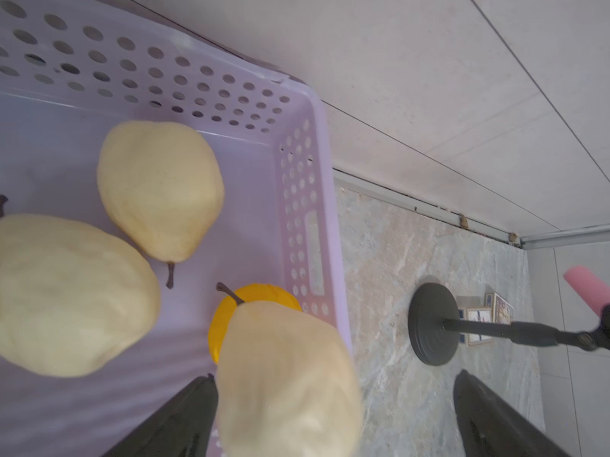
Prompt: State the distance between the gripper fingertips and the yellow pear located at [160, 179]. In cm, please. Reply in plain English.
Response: Straight-line range from the fingertips to the yellow pear located at [160, 179]: 15.2 cm.

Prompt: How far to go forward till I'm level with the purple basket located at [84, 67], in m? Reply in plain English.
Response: Only counting the approach direction, the purple basket located at [84, 67] is forward of the fingertip plane by 0.135 m.

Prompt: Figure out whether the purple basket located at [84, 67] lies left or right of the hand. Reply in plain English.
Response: Relative to the gripper, the purple basket located at [84, 67] is on the left.

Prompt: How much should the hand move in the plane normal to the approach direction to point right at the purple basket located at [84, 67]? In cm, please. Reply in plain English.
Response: To center the purple basket located at [84, 67] on the tool axis, the gripper moves 16.6 cm left and 10.6 cm up.

